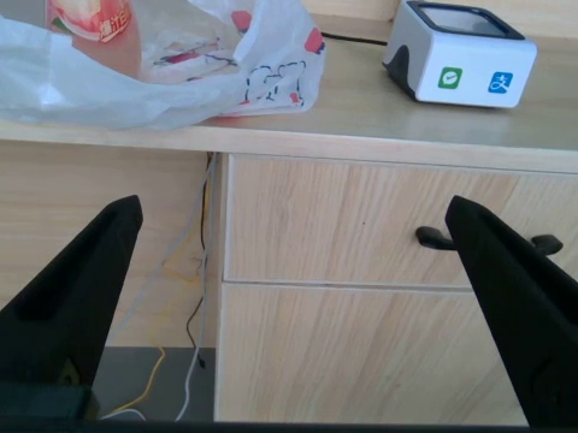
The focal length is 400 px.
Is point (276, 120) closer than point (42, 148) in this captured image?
Yes

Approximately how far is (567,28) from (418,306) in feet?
2.185

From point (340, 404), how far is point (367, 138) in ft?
1.238

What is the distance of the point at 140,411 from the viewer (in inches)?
38.80

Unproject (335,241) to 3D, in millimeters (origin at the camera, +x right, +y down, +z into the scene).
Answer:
(39, 22, 344)

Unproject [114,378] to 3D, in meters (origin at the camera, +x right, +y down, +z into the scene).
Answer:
(-0.478, 0.443, 1.029)

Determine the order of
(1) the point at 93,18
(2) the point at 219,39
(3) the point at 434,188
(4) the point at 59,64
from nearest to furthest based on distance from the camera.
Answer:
(4) the point at 59,64 < (1) the point at 93,18 < (3) the point at 434,188 < (2) the point at 219,39

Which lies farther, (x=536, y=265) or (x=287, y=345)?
(x=287, y=345)

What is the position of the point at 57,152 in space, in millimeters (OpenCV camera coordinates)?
(-459, -127, 745)

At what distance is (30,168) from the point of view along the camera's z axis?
76.1 centimetres

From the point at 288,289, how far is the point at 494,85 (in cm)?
25.8

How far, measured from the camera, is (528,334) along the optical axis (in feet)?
0.300

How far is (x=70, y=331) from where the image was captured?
0.077 meters

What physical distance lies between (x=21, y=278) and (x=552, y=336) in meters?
1.143

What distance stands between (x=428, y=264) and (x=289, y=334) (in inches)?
6.28

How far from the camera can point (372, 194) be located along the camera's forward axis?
0.317 m

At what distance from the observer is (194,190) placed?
2.681ft

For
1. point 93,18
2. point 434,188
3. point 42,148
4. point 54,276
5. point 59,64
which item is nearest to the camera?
point 54,276

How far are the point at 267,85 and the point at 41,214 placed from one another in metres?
0.775

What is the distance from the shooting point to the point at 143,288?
38.46 inches

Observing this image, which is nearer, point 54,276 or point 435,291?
point 54,276

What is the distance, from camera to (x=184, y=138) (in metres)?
0.267

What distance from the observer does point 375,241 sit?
13.71 inches
